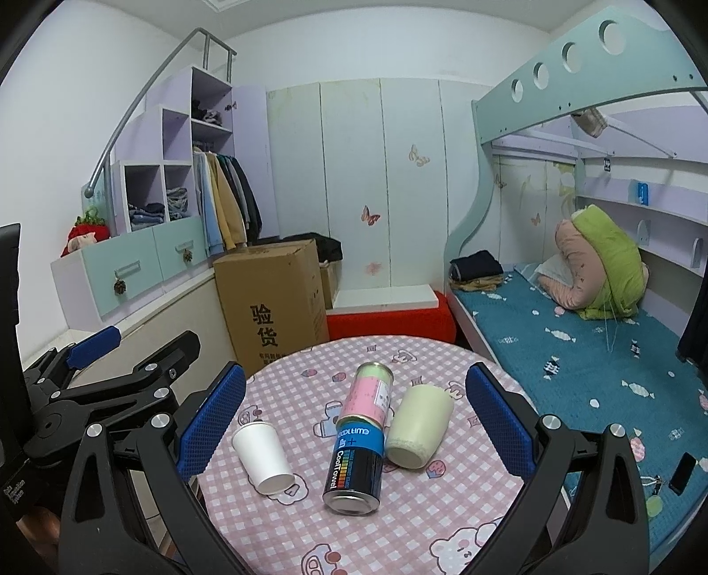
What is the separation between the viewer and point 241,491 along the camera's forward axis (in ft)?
0.896

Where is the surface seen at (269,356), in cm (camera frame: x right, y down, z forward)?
(-41.6, 33.9, 128.9)

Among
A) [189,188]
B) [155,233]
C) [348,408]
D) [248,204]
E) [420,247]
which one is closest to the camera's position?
[348,408]

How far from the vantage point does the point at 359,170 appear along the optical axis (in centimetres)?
163.6

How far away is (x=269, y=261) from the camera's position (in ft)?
3.650

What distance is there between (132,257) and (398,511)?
1.089 metres

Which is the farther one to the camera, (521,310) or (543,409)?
(521,310)

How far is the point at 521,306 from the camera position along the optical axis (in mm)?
1277

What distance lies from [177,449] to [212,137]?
194.6 centimetres

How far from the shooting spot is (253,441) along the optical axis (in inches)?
11.76

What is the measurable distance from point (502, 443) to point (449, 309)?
1.748 meters

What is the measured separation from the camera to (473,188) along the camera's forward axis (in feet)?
5.298

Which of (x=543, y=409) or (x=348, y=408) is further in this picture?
(x=543, y=409)

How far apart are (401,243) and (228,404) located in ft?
5.788

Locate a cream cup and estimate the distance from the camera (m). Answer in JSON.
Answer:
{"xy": [419, 426], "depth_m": 0.302}

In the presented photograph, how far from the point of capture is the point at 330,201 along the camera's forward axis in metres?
1.712

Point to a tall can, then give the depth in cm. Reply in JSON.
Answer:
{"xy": [361, 438], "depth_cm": 29.8}

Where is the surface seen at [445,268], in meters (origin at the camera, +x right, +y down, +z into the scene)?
(0.633, -0.133, 1.789)

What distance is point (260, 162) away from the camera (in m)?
1.568
